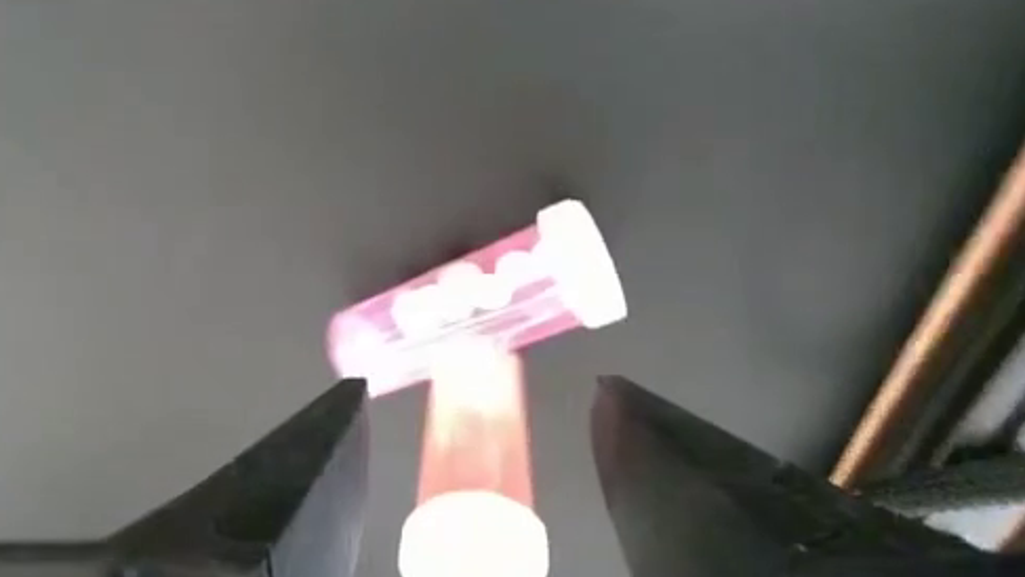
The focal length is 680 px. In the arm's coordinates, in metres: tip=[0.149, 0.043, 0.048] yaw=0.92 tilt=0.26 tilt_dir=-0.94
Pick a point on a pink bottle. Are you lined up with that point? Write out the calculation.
Pink bottle: at (529, 289)
Where the gripper would land: (479, 253)
Offset right in the image ≈ 0.011 m
Offset up in the image ≈ -0.004 m
Image right, in the arm's axes = (cos(yaw), sin(yaw)) = (cos(0.92), sin(0.92)) = (0.606, 0.796)
Image up, in the arm's axes = (-sin(yaw), cos(yaw)) = (-0.796, 0.606)
Move = offset right × image right + offset up × image up = 0.011 × (0.606, 0.796) + (-0.004) × (-0.796, 0.606) = (0.010, 0.006) m
Goal = tip + move = (0.149, 0.043) + (0.010, 0.006) = (0.159, 0.049) m
Length of the move = √(0.010² + 0.006²) = 0.012 m
Lined up (within 0.02 m)? 0.012 < 0.02, so yes
